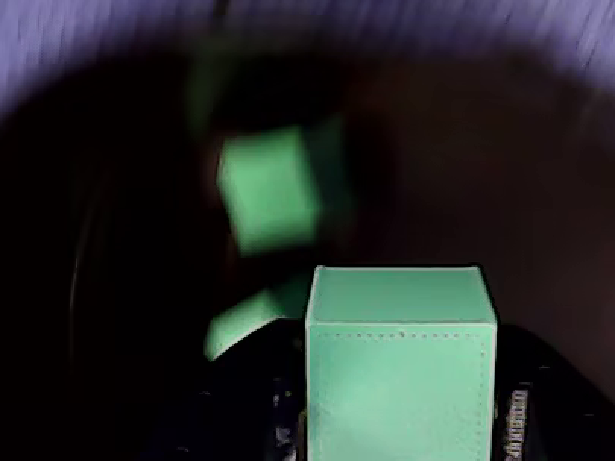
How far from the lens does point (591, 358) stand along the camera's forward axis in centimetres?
19.7

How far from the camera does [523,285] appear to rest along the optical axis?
201 mm

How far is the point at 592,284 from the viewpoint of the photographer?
192 millimetres

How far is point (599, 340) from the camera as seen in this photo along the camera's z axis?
19.5cm
